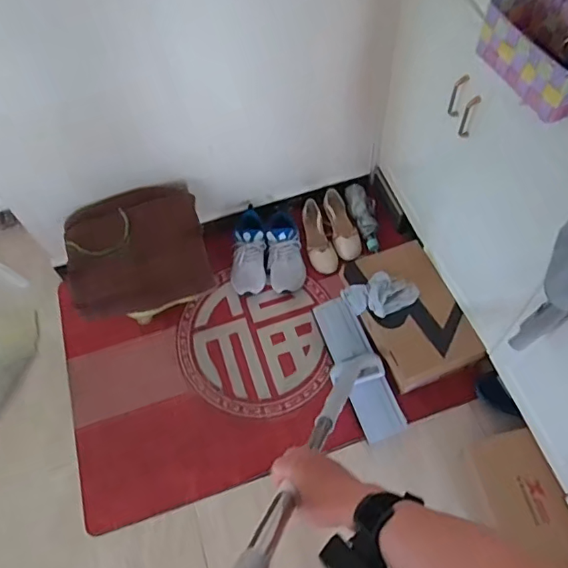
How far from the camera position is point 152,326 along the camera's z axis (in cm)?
162.3

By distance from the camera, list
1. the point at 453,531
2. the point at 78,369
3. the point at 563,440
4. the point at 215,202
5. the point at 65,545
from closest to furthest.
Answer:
the point at 453,531 → the point at 563,440 → the point at 65,545 → the point at 78,369 → the point at 215,202

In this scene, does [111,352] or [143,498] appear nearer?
[143,498]

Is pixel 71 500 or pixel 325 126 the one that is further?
pixel 325 126

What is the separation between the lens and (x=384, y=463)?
4.449 feet

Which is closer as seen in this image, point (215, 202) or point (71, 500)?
point (71, 500)

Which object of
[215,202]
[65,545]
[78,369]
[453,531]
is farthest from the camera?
[215,202]

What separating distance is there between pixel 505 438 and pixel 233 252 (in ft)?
3.098

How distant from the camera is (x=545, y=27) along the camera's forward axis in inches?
33.97

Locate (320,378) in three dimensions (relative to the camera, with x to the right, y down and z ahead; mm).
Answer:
(106, 275, 1478)

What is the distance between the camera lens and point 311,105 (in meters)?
1.553

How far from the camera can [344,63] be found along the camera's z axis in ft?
4.719

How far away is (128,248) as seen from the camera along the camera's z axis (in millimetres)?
1411

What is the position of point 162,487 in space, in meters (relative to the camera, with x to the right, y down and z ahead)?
(-0.331, 0.557, 1.382)

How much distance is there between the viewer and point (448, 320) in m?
1.417

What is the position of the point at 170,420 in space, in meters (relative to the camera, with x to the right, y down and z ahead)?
(-0.328, 0.393, 1.462)

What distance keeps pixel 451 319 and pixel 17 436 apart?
1.277 meters

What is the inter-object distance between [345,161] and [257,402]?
0.815m

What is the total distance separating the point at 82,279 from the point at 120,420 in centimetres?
42.3

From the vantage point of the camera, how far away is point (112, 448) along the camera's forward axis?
4.675ft

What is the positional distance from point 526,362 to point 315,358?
1.898 ft

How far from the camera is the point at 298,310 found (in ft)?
5.211

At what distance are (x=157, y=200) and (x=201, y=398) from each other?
1.912ft
